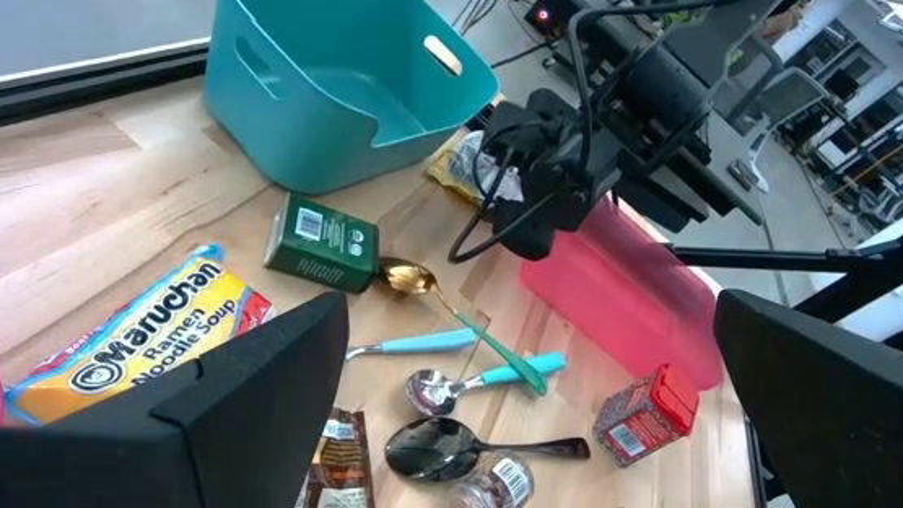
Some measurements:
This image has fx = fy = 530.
So, the small green box @ 324,245 or the brown packet, which would you say is closer to the gripper's fingertips?
the brown packet
Hey, the place where the small green box @ 324,245 is: how would the small spice jar @ 505,468 have to move to get there, in the camera's left/right, up/down and forward/back? (Unit: inches)
left 5.4 in, up 6.0 in, forward 1.7 in
